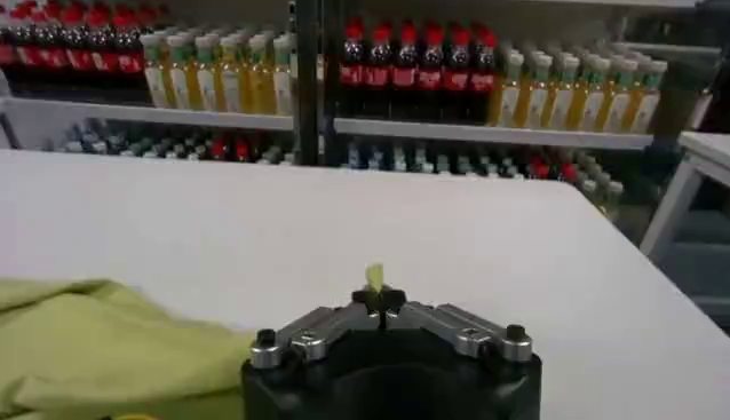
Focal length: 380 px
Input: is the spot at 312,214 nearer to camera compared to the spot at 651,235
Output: yep
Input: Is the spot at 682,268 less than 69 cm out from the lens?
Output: nope
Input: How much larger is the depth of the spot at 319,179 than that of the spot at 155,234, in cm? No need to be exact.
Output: 14
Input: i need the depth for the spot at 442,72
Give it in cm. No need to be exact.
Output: 102
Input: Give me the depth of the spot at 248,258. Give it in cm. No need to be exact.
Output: 40
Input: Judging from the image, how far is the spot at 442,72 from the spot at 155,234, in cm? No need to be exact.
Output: 83
